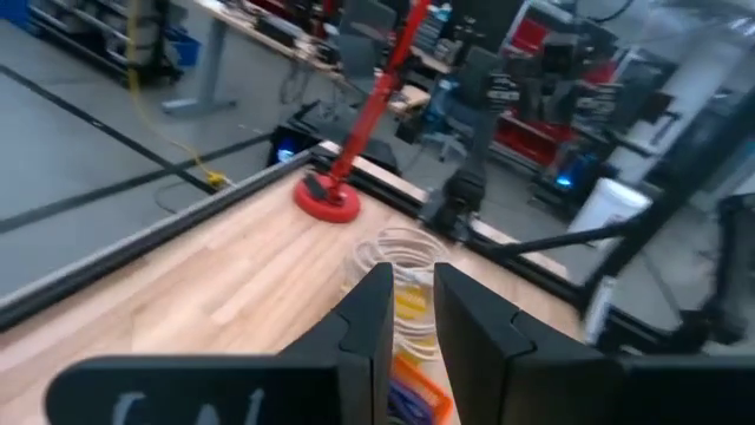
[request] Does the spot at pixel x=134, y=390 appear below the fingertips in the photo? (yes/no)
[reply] Yes
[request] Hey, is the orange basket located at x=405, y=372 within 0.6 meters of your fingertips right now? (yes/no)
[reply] Yes
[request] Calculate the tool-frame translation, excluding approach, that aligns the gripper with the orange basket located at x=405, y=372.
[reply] Right by 0.020 meters, down by 0.295 meters
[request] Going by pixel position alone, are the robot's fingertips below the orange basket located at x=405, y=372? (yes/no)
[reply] No
